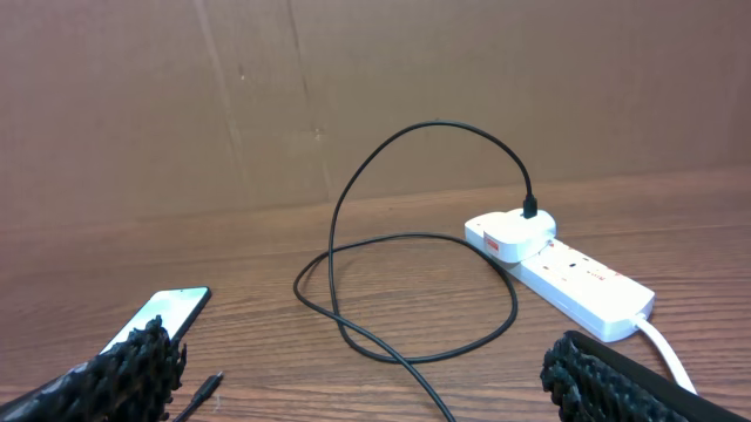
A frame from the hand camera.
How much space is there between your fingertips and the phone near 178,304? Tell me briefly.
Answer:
Distance from the fingertips to the phone near 178,304: 0.412 metres.
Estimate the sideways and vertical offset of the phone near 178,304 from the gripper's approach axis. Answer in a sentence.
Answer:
It's 0.223 metres to the left and 0.208 metres down in the gripper's frame.
